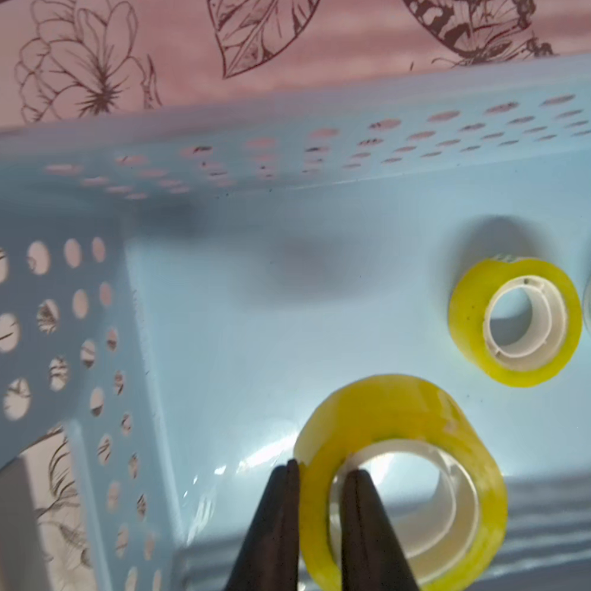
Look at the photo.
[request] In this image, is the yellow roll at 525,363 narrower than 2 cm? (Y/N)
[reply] N
